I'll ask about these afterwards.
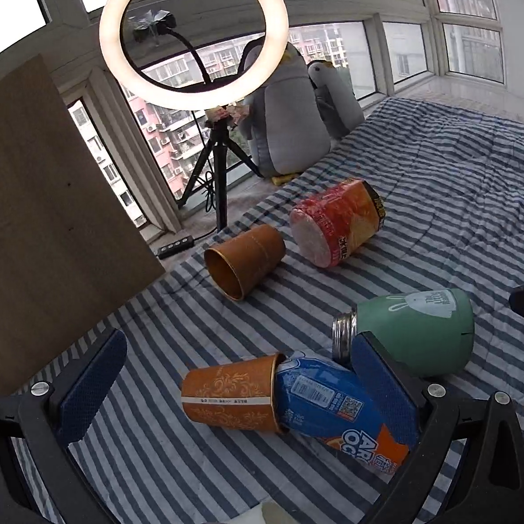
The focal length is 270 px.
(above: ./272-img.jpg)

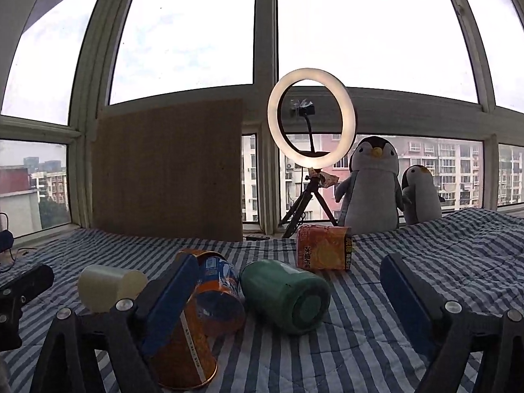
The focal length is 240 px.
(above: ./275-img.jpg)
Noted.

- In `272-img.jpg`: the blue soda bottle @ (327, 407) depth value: 15.7 cm
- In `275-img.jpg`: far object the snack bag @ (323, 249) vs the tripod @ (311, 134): the tripod
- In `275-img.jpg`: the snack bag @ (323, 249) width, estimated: 9.6 cm
